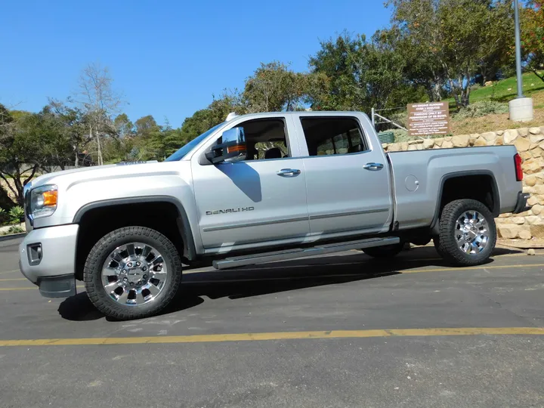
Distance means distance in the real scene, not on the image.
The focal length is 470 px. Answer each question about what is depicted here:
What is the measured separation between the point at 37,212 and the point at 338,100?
2521 cm

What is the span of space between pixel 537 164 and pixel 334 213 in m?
6.55

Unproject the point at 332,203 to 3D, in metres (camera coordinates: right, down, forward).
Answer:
(0.68, 0.00, 5.23)

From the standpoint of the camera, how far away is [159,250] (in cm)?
447

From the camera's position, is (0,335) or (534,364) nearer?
(534,364)

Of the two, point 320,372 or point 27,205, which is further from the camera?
point 27,205

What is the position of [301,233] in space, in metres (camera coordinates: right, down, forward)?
(0.32, 0.33, 5.12)

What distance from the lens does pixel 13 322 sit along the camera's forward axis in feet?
15.2

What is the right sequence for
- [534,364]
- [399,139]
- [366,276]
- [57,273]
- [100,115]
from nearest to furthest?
1. [534,364]
2. [57,273]
3. [366,276]
4. [399,139]
5. [100,115]

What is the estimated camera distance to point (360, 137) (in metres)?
5.80

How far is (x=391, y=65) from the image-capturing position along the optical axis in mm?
26453

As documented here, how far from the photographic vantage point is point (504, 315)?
13.2 ft

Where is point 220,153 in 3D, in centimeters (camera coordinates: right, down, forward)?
(-53, -52, 475)

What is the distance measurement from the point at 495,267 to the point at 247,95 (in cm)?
2364

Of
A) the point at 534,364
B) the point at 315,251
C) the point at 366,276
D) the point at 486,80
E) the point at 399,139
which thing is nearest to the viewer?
the point at 534,364

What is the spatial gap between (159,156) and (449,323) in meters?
48.8

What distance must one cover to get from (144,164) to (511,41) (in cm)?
2656

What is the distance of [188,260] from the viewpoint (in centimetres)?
487

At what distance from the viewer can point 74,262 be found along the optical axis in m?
4.20

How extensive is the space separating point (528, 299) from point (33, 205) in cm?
475

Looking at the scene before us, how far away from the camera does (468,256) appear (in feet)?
19.7

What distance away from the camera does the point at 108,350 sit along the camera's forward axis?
362 cm

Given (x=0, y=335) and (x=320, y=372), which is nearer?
(x=320, y=372)
